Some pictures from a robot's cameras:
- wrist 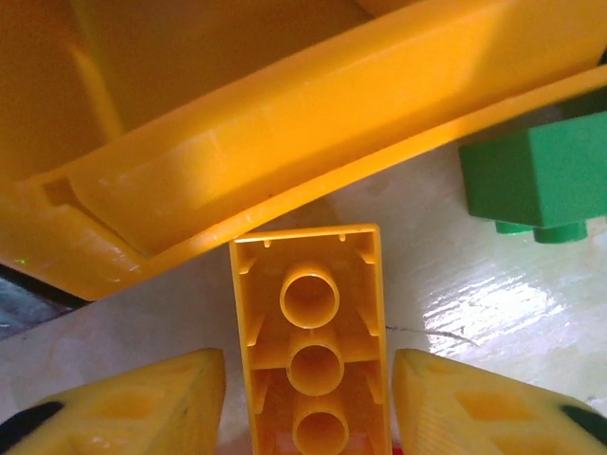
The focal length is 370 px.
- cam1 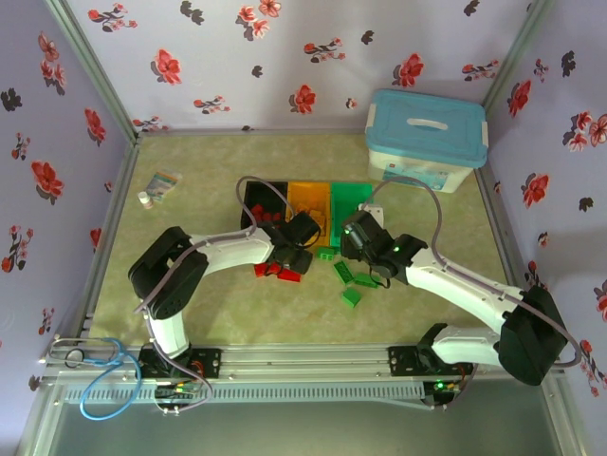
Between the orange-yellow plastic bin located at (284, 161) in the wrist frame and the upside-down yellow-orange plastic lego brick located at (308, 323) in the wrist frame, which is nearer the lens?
The orange-yellow plastic bin.
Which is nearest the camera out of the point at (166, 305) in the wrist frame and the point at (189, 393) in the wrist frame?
The point at (189, 393) in the wrist frame.
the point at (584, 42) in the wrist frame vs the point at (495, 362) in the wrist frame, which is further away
The point at (495, 362) in the wrist frame.
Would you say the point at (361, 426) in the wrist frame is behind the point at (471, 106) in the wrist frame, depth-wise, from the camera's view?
Yep.
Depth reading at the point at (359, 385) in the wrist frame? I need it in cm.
~9.2 centimeters.
